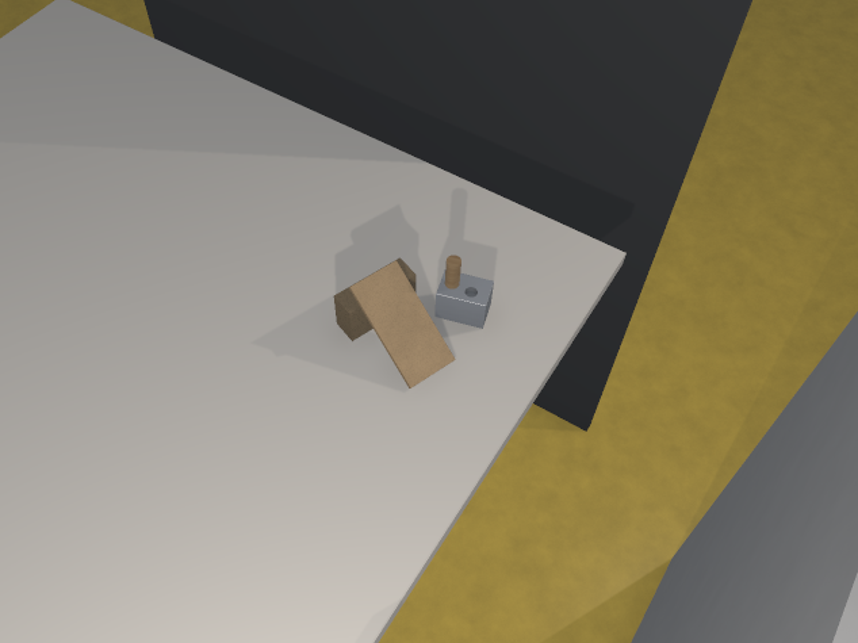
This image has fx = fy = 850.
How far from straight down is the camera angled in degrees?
36

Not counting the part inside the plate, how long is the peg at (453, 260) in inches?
1.9

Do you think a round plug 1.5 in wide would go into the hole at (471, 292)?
no

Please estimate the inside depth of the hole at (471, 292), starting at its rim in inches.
0.5

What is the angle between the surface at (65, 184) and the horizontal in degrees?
0

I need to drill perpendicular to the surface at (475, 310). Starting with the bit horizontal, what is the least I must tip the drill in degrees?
1

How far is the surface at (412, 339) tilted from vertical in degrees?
59

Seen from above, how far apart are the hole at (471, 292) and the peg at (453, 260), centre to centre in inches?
1.2

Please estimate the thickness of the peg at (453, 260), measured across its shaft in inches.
0.8

